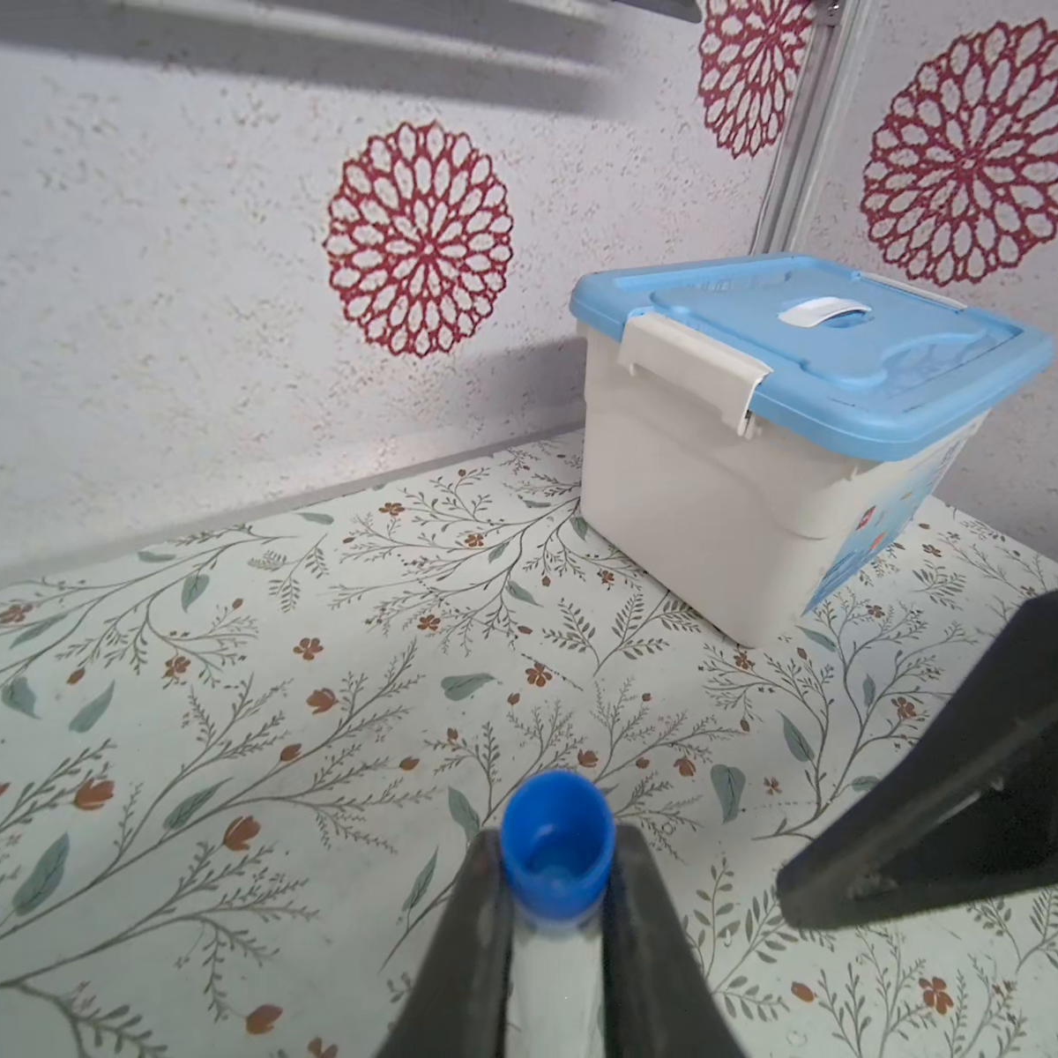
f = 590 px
- Starting at the blue lid @ x=888, y=372 in the picture, which horizontal direction leads away from the blue cap @ x=558, y=821, right or left?
- Right.
- Would pushing the blue cap @ x=558, y=821 toward the blue lid @ x=888, y=372 send it rightward in this image?
- Yes.
- Pulled directly away from the camera, would the blue cap @ x=558, y=821 lead the way ahead of the blue lid @ x=888, y=372?
- No.
